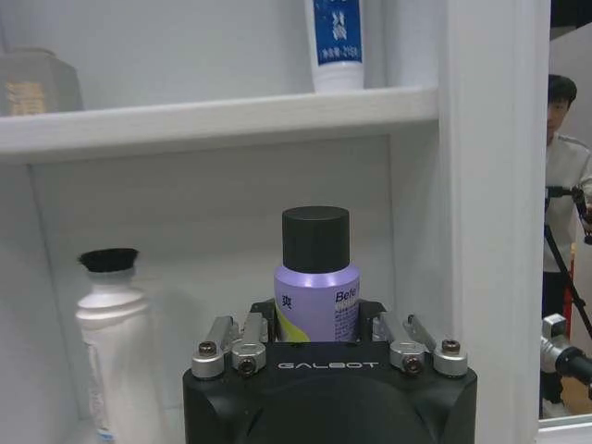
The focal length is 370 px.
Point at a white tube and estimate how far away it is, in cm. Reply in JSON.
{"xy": [334, 43], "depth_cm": 22.1}
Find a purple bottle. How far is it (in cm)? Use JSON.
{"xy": [317, 299], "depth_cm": 17.7}
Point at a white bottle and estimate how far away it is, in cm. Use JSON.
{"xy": [113, 356], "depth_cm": 20.6}
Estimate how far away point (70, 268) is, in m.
0.281
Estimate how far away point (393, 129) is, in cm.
22.2
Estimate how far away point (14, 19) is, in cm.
24.9
